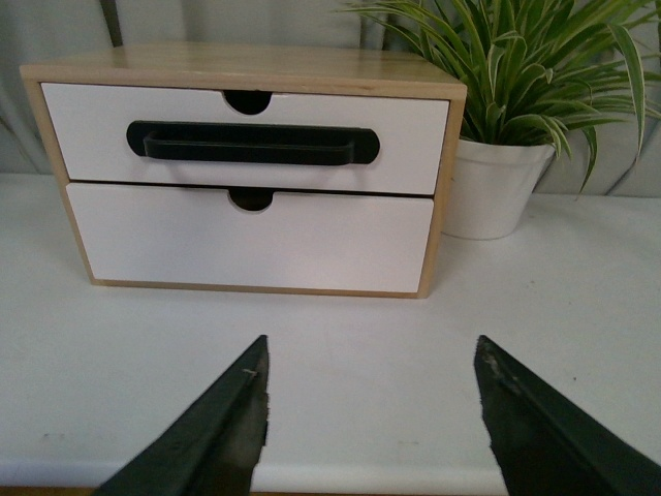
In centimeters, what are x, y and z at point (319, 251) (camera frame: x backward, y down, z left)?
(-39.0, -0.1, 1.1)

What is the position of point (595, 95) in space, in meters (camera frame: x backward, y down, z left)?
(-0.453, -0.175, -0.294)

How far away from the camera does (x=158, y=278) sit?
0.411m

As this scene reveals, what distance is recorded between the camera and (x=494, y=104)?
44.2 cm

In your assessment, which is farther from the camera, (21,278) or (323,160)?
(21,278)

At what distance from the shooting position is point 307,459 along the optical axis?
27.6cm

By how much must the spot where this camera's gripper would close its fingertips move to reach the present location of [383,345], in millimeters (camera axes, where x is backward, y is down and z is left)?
(-269, 61, -40)

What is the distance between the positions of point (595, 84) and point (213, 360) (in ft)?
1.588

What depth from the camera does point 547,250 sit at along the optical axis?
1.716ft

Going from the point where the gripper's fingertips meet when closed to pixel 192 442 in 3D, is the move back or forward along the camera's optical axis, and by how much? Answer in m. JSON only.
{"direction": "back", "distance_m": 0.036}

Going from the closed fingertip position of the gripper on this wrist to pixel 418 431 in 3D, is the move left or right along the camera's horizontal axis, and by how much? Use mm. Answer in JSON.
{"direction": "right", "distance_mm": 56}

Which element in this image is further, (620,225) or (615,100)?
(620,225)

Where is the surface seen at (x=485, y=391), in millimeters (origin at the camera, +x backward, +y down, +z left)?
(-92, 31, -35)

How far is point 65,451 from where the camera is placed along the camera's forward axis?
0.899 feet

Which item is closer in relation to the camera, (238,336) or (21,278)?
(238,336)

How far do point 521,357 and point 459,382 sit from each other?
2.80 inches

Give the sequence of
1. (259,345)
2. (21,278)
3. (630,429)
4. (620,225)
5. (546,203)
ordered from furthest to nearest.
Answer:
(546,203) > (620,225) > (21,278) > (630,429) > (259,345)

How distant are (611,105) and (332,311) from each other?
0.389m

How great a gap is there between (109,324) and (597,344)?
454mm

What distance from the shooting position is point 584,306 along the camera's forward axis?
0.428 metres

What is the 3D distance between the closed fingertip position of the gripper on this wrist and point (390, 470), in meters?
0.213

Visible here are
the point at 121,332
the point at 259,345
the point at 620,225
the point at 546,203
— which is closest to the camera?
the point at 259,345

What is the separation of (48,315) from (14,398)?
9.7 cm

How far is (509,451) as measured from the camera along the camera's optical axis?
0.271 feet

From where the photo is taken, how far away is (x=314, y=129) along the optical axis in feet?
1.062

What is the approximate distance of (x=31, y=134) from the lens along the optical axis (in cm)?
61.3

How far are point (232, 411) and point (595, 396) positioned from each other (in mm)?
356
